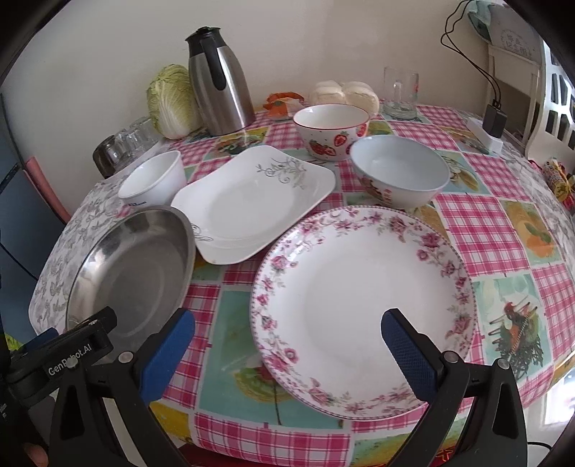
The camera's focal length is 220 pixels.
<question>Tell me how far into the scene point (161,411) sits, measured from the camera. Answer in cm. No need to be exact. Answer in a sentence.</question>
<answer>I'd estimate 13 cm.</answer>
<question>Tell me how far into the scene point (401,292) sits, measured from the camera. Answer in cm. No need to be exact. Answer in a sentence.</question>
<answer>I'd estimate 17 cm.</answer>
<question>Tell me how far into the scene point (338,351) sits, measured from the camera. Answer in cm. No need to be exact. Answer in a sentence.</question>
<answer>I'd estimate 15 cm.</answer>
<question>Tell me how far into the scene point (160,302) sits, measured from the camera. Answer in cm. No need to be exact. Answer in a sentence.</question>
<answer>I'd estimate 21 cm.</answer>
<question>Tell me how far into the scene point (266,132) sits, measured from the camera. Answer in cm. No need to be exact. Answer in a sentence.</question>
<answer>I'd estimate 41 cm.</answer>
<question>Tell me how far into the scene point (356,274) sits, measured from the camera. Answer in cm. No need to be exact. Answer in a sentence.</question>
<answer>I'd estimate 19 cm.</answer>
